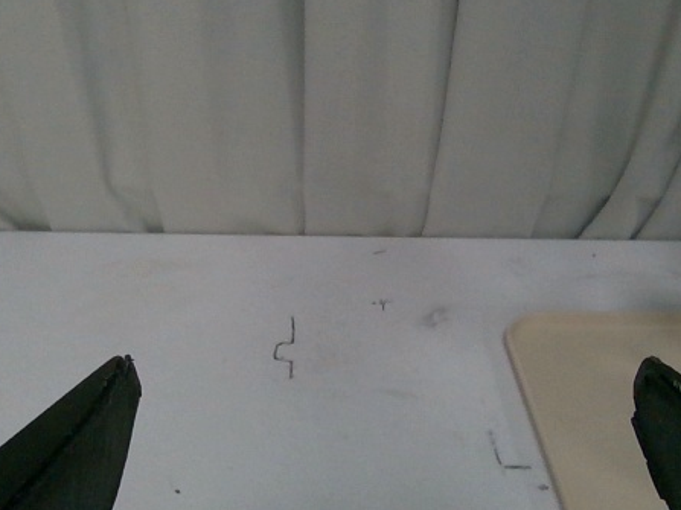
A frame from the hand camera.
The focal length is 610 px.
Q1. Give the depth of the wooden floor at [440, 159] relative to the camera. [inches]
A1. The camera can't see the wooden floor from here.

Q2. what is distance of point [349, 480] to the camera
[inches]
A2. about 15.0 inches

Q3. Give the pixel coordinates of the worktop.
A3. [214, 318]

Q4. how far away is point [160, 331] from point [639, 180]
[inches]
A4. about 18.0 inches

